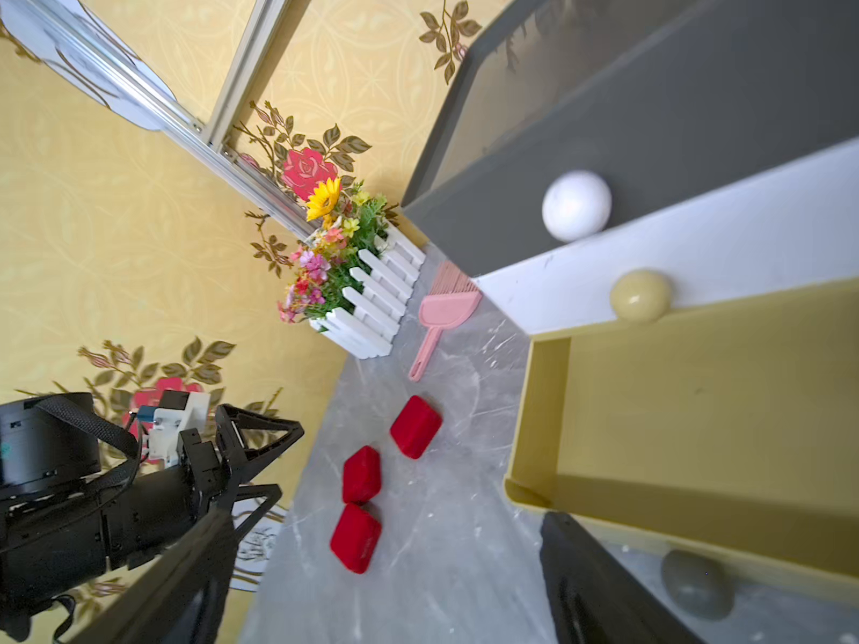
(1) right shift needed to reach the yellowish knob? True or false?
Solution: true
(2) Compute the distance along the gripper's forward axis from the finger tips to the olive-yellow bottom drawer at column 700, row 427. Answer in mm. No need to be exact. Digits only.
Solution: 120
(3) Is the gripper more to the left than the olive-yellow bottom drawer is? True or false?
Solution: true
(4) Is the yellowish knob beyond where the jaws end up after a 300 mm advance along their pointing direction? True or false?
Solution: false
